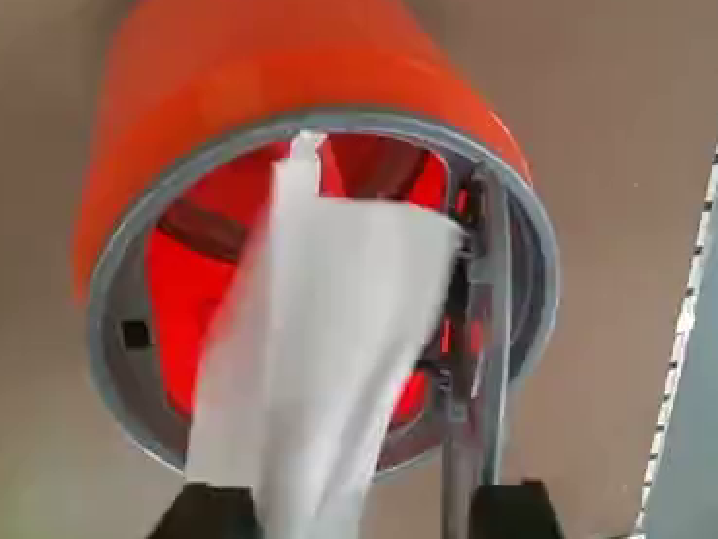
Input: How far does the camera sit from the spot at pixel (34, 411)?
Output: 51.7 centimetres.
Input: What distance separates the bin at (255, 41) from the camera?
Output: 26.0 centimetres.
Input: Does the spot at pixel (551, 201) lie farther from the camera than the spot at pixel (526, 263)? (Y/N)
Output: Y.
Input: From the camera, how far is the spot at pixel (294, 18)?
Output: 27.7 centimetres.
Input: Can you tell how far the spot at pixel (265, 20) is from the camera?
Output: 27.7 centimetres.
Input: How far is the spot at pixel (137, 314) from where the picture was taken?
Output: 25.3 centimetres.
Input: How far would I have to move to get from the spot at pixel (565, 102) to the bin at (255, 41) in a straight line?
Output: 26.5 centimetres.
